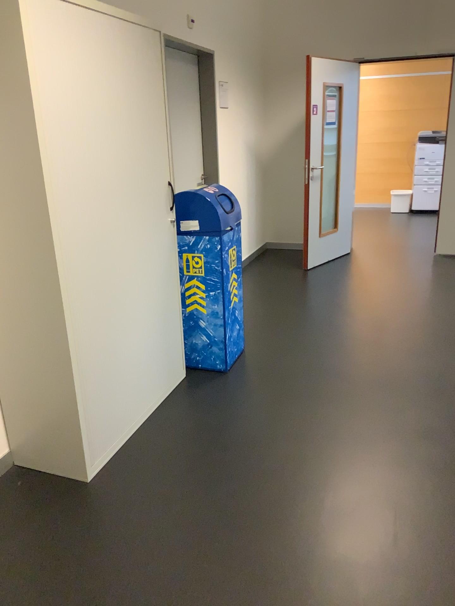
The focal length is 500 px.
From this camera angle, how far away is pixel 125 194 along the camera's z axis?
223cm

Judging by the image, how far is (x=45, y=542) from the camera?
182 cm

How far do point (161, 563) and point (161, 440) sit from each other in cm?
72

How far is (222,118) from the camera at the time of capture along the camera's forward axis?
453cm

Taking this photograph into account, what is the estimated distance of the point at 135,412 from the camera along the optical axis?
98.0 inches

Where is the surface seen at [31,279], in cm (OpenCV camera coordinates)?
(-74, -6, 190)

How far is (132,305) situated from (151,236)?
365 millimetres

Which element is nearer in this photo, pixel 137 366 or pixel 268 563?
pixel 268 563

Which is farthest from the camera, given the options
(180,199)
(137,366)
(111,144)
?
(180,199)

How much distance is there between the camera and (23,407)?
2.14 metres

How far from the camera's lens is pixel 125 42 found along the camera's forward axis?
2131 mm

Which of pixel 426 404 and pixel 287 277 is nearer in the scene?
pixel 426 404

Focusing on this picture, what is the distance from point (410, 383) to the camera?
284 cm

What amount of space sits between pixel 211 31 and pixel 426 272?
2928 mm

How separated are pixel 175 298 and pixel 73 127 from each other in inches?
47.1

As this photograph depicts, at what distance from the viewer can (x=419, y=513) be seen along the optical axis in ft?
6.22

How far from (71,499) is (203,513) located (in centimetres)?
55

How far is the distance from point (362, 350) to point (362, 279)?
63.5 inches

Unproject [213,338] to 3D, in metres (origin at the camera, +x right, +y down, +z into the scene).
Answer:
(-0.08, 0.26, 3.05)

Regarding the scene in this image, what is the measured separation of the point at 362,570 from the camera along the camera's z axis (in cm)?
166

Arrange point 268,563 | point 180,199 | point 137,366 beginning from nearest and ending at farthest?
1. point 268,563
2. point 137,366
3. point 180,199

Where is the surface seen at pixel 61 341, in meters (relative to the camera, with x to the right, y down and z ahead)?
(-0.64, 0.17, 1.94)

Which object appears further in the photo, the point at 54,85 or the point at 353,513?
the point at 353,513
